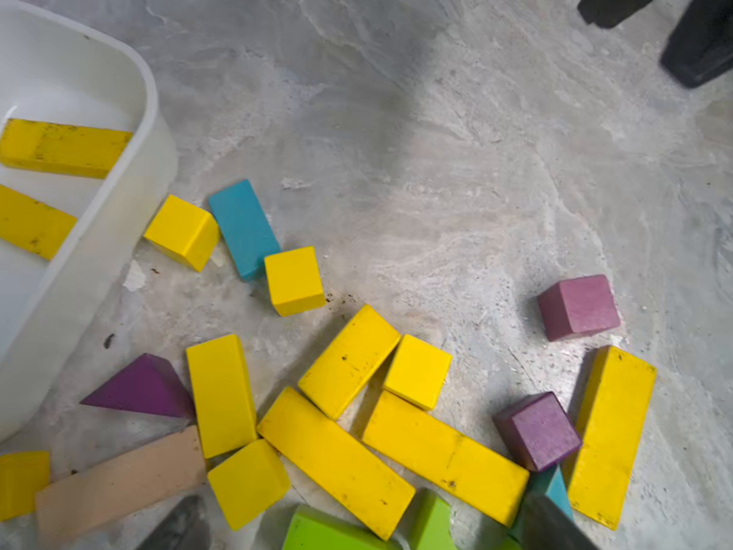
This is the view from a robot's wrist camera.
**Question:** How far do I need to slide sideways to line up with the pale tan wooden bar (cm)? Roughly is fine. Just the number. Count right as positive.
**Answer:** -13

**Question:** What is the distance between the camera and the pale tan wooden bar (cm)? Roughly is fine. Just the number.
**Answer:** 22

